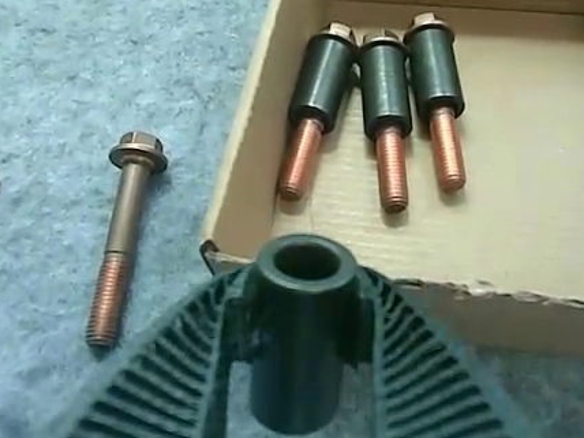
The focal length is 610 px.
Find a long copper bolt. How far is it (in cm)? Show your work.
Position in the image: (299, 163)
Edge pixels: (288, 201), (311, 119)
Apparent size = sqrt((311 - 288)^2 + (201 - 119)^2) = 85 px
Real size ≈ 3.2 cm
Distance from the camera = focal length * real size / apparent size = 610 * 3.2 / 85 = 23.0 cm
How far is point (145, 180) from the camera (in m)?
0.224
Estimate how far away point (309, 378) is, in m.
0.113
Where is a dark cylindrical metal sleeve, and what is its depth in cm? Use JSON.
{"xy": [302, 285], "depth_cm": 10.4}
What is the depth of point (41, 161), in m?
0.241
